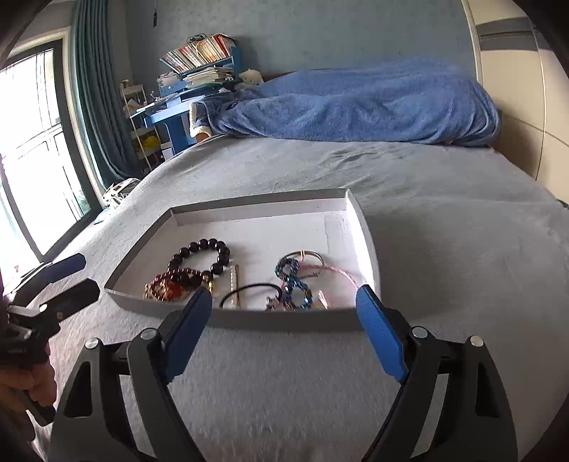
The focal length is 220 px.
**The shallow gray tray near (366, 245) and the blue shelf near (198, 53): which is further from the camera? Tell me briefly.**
The blue shelf is farther.

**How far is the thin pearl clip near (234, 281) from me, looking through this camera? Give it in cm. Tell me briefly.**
The depth is 22.6 centimetres.

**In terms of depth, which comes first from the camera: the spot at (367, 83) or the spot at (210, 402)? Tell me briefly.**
The nearer one is the spot at (210, 402).

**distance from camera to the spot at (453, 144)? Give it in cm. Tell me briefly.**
It's roughly 59.1 centimetres from the lens.

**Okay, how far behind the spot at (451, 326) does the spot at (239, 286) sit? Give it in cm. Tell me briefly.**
Depth difference is 8.6 centimetres.

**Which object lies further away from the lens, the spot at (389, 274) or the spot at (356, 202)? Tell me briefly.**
Farther: the spot at (356, 202)

